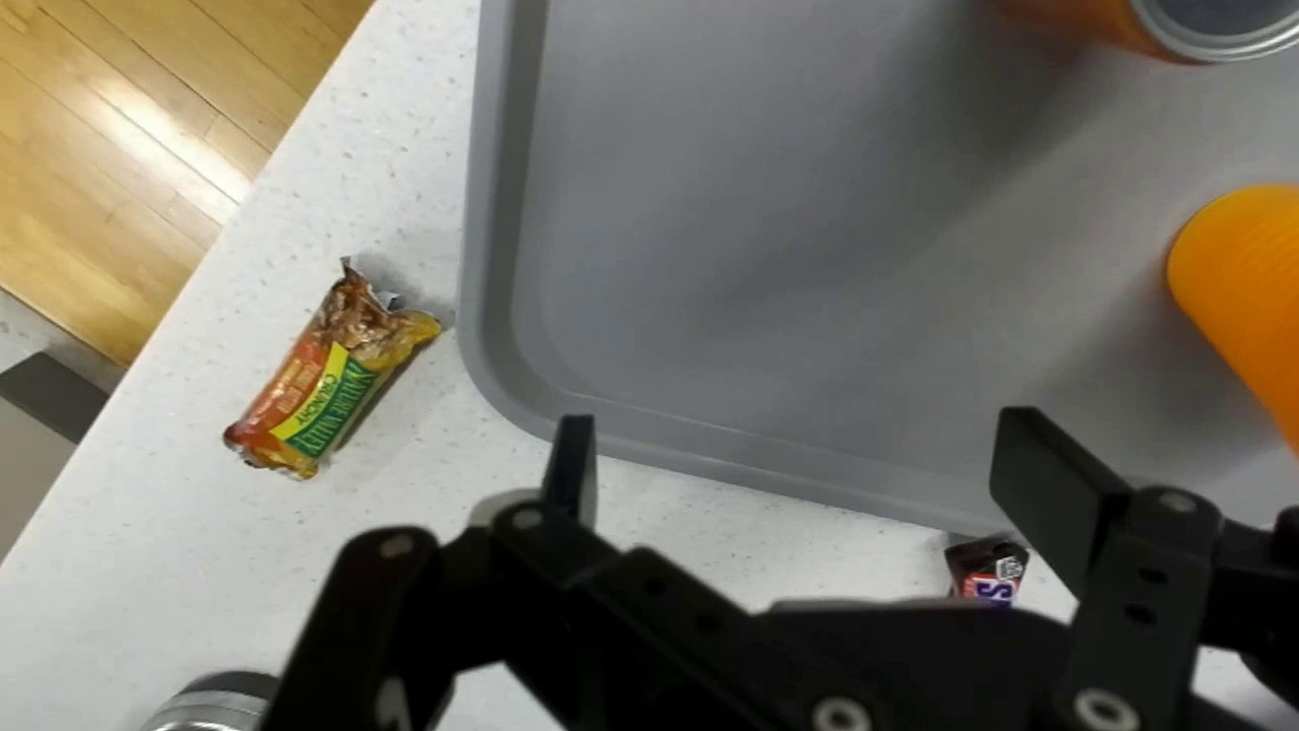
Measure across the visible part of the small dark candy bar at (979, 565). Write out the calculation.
True span ≈ 3.4 cm
Endpoints: (946, 562), (1025, 571)
Span in the image = √((1025 - 946)² + (571 - 562)²) = 80 px
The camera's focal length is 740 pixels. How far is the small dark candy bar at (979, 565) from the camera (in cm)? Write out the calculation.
Depth = focal length × true span / span in the image = 740 × 3.4 / 80 = 31.4 cm
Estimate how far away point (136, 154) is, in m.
1.212
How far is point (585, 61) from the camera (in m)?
0.273
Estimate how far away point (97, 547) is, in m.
0.426
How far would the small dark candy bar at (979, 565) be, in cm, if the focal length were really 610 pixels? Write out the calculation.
Depth = focal length × true span / span in the image = 610 × 3.4 / 80 = 25.9 cm
